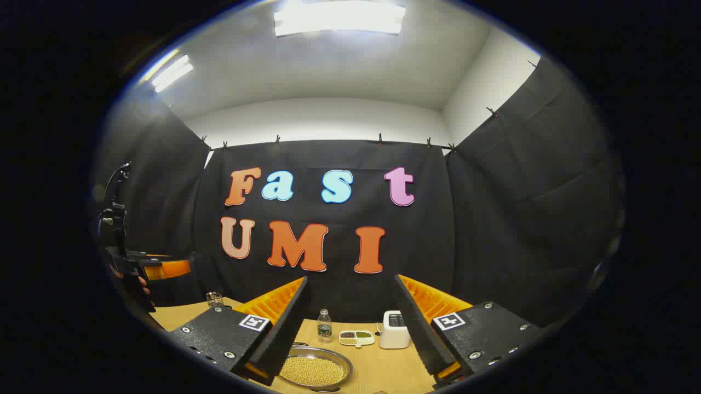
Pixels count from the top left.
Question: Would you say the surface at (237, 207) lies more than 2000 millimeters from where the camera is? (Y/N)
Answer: N

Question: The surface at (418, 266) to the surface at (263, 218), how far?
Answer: 903 millimeters

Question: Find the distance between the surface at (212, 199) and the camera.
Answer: 863 millimeters

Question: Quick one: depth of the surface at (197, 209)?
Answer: 799 millimeters

